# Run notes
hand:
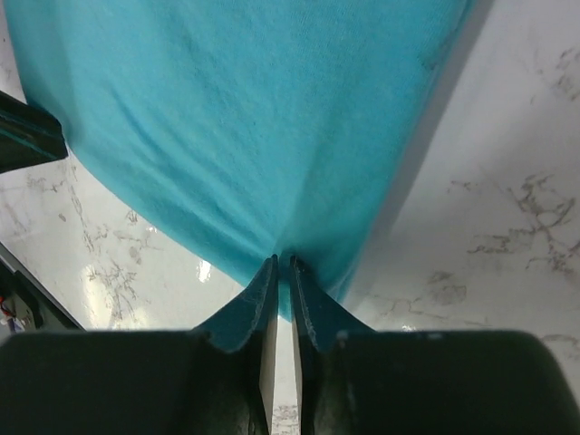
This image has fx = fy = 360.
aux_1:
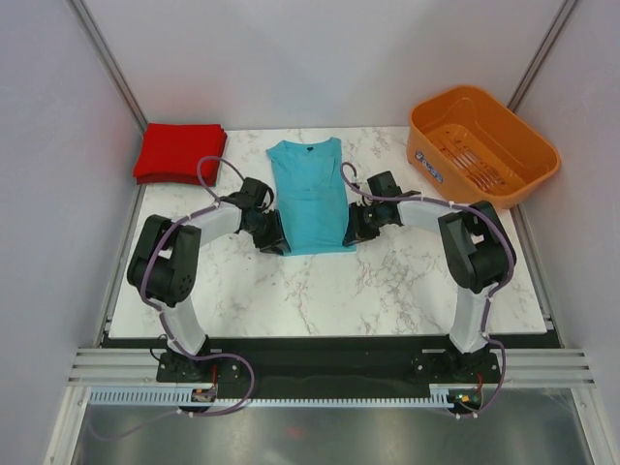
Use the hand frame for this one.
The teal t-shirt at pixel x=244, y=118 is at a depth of 14cm.
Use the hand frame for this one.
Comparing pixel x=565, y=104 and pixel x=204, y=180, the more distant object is pixel x=204, y=180.
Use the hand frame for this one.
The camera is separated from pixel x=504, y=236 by 10cm.
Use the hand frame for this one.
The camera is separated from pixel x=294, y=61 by 12cm.
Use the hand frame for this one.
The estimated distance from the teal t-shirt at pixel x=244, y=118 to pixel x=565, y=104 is 10cm.
